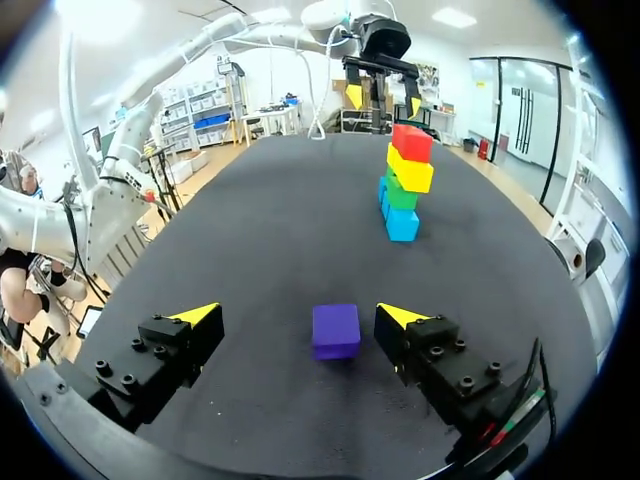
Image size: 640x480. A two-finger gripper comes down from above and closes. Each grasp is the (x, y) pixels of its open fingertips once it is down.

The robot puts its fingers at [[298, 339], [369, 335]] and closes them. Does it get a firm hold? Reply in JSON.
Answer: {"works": true}

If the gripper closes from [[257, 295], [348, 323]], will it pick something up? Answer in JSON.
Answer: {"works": false, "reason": "finger_hits_object"}

